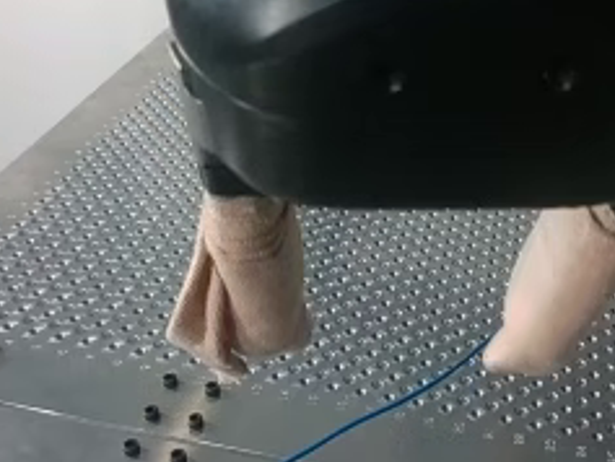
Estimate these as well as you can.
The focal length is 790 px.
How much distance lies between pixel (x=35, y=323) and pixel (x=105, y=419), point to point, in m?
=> Estimated: 0.117 meters.
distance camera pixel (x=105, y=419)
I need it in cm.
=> The camera is 50.8 centimeters from pixel (x=105, y=419).
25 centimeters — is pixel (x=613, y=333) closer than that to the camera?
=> No
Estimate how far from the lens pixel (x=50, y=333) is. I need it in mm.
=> I'd say 576 millimeters.
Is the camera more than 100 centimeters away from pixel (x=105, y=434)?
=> No
